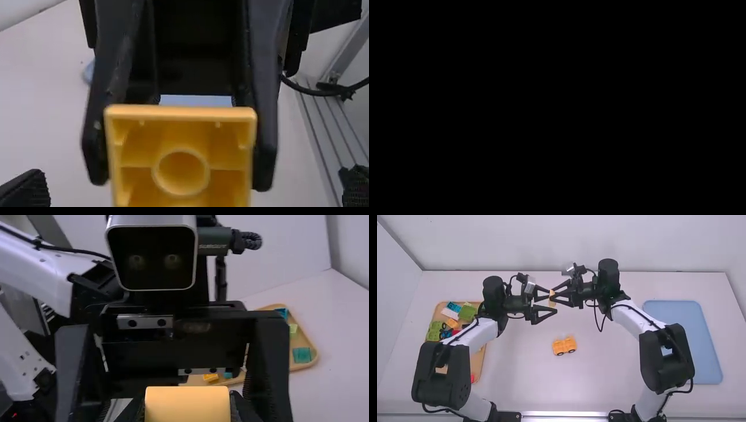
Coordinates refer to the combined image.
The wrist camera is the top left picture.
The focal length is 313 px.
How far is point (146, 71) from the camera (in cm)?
11.7
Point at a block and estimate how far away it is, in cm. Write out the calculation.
Position in the image: (182, 184)
Edges: (111, 182), (251, 182)
Size in the image = 251 - 111 = 140 px
Actual size ≈ 2.9 cm
Distance from the camera = focal length · actual size / size in the image = 313 · 2.9 / 140 = 6.5 cm
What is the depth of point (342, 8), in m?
0.22
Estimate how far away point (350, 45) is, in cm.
87.7
